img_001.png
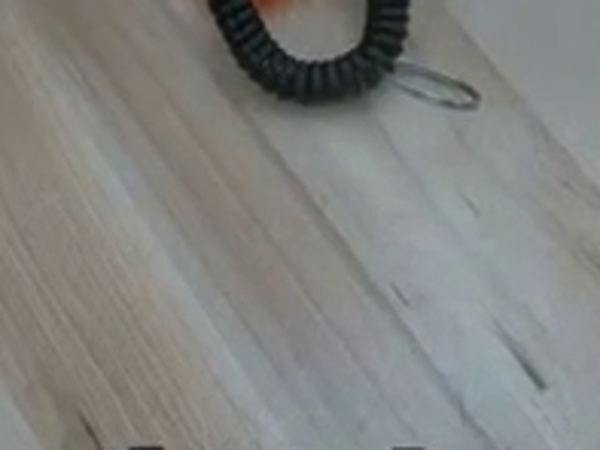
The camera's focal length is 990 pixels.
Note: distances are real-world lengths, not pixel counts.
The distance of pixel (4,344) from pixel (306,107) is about 86 millimeters.
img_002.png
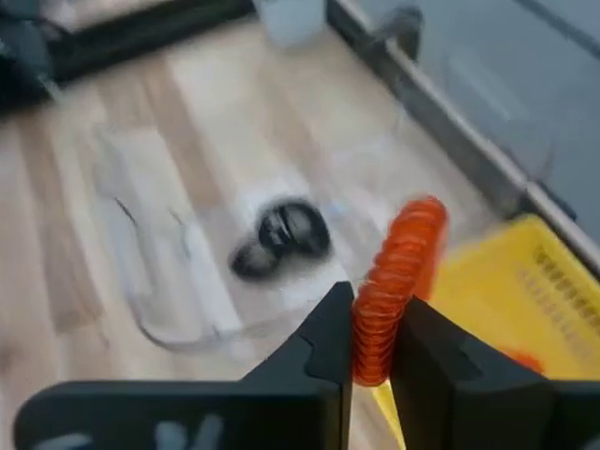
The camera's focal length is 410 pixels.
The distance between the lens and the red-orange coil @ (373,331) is 84 millimeters.
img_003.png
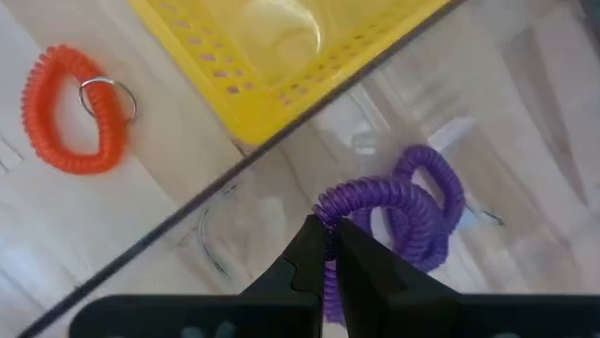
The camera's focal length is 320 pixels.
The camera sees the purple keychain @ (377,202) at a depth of 109 millimeters.
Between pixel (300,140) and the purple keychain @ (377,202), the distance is 67 millimeters.
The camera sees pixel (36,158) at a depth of 160 millimeters.
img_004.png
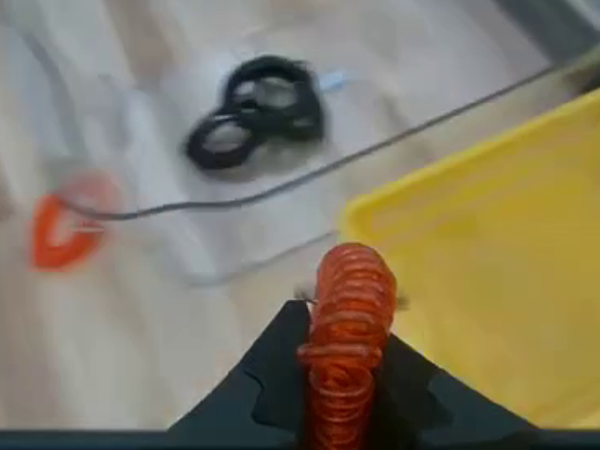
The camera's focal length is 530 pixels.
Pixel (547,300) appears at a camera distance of 254 millimeters.
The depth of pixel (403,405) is 65 millimeters.
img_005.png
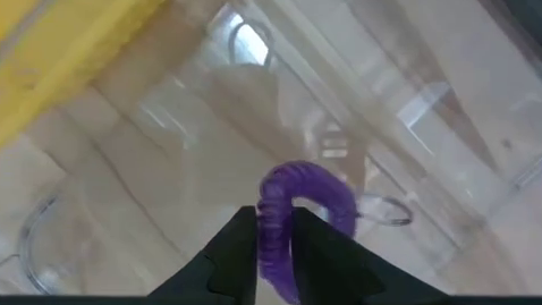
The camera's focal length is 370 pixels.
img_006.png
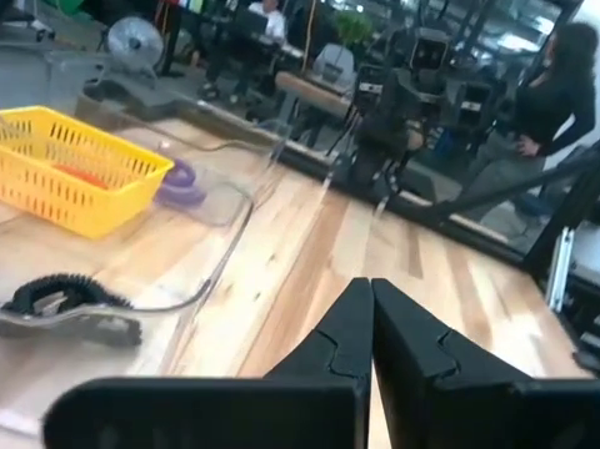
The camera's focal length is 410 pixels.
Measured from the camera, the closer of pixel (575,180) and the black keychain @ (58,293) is the black keychain @ (58,293).
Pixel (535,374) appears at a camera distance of 432 millimeters.
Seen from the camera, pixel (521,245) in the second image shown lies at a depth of 267 millimeters.
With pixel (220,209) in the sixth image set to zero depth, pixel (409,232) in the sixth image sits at 176 millimeters.
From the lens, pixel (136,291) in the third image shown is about 176 millimeters away.
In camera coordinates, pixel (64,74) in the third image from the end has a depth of 338 millimeters.
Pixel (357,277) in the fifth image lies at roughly 66 millimeters from the camera.
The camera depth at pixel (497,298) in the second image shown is 286 millimeters.
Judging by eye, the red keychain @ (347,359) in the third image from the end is 75 millimeters from the camera.
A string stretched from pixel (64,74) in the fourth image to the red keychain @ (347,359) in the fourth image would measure 330 millimeters.
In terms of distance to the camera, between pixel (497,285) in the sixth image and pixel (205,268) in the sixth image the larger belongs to pixel (497,285) in the sixth image.
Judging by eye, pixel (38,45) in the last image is 3829 millimeters from the camera.
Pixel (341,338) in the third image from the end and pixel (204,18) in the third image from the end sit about 321 millimeters from each other.
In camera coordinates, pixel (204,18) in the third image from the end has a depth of 349 millimeters.
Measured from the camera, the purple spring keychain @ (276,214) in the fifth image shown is 107 millimeters away.
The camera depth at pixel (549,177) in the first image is 227 millimeters.
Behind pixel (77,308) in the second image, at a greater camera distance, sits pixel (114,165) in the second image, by 73 millimeters.
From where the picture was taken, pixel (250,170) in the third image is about 167 millimeters away.
